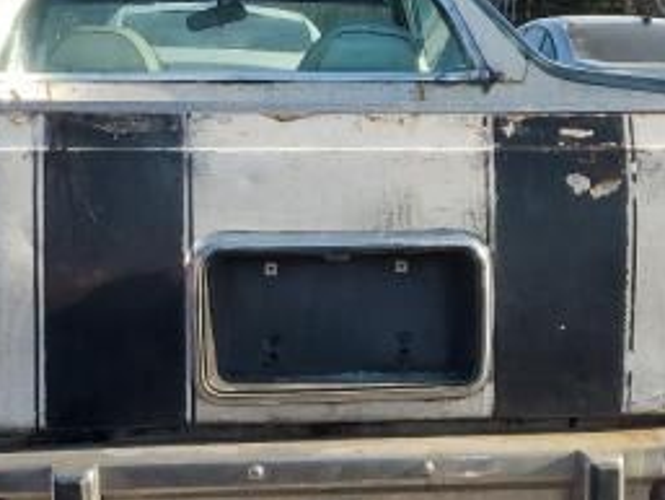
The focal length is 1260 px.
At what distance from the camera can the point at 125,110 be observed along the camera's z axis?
227 centimetres

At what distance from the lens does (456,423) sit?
227cm

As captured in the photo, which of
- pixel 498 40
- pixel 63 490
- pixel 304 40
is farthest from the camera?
pixel 304 40

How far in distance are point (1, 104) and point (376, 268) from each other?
29.2 inches

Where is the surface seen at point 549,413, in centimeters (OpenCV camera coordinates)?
(39, 30, 228)

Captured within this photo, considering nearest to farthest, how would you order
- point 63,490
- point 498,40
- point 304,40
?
1. point 63,490
2. point 498,40
3. point 304,40

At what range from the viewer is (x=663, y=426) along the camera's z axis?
2.31 m

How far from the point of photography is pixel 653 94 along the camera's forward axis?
3.26m

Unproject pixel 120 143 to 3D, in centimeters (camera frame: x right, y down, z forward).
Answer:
(-37, -19, 222)

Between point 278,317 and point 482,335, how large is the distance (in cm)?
37

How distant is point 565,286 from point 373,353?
1.19 feet

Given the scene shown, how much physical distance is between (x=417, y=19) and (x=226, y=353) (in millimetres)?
2358

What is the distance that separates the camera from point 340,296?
7.39 feet

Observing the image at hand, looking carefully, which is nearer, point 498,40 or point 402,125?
point 402,125

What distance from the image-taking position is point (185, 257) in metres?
2.17

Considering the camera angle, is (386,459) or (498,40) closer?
(386,459)

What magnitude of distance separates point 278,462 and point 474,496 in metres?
0.36

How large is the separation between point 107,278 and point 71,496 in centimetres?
37

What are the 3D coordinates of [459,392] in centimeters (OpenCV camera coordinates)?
(23, 26, 225)

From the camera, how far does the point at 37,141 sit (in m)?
2.20

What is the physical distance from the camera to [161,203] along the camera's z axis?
2.19 m

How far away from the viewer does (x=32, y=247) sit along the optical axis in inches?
84.7

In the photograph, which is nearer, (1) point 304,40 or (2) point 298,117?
(2) point 298,117
